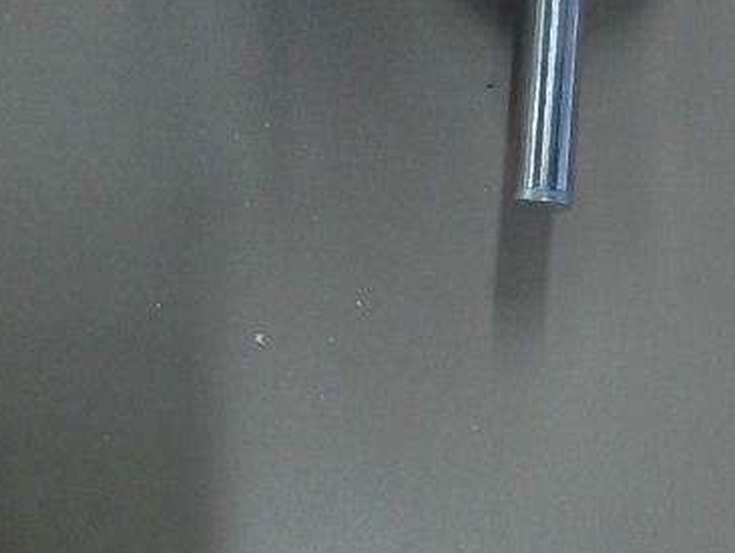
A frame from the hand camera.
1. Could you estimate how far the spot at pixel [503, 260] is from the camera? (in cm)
Depth: 33.1 centimeters.
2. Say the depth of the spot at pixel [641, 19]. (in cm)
The camera is 33.3 centimeters from the spot at pixel [641, 19].
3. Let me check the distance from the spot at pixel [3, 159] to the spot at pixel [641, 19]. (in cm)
Approximately 23.0 centimeters.
